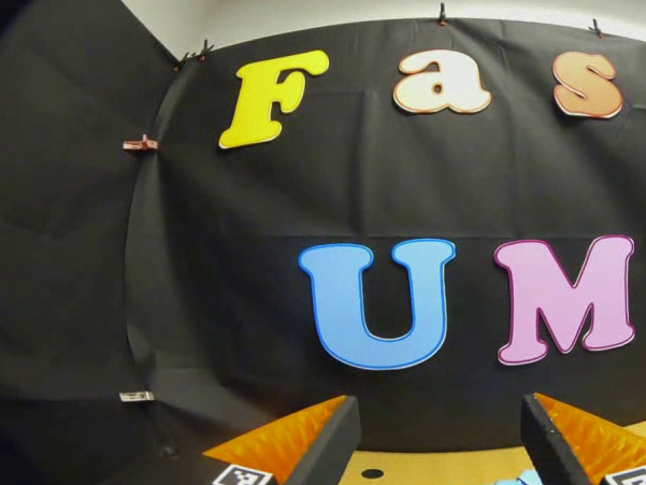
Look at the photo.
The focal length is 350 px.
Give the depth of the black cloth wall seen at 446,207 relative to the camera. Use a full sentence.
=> The camera is separated from the black cloth wall seen at 446,207 by 0.690 meters.
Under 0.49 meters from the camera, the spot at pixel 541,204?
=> No
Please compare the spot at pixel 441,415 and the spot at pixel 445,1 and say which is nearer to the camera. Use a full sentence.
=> Between the spot at pixel 441,415 and the spot at pixel 445,1, the lens is nearest to the spot at pixel 441,415.
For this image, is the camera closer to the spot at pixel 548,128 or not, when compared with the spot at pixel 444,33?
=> Yes
